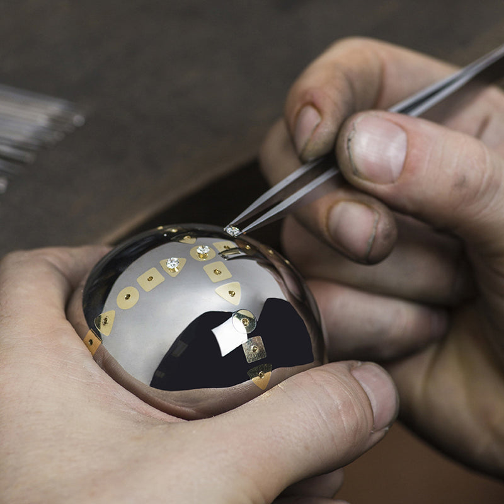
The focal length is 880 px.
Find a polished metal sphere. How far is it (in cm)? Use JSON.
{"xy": [197, 319], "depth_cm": 22.4}
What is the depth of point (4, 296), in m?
0.24
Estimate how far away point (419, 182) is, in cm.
27.6
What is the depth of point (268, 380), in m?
0.23
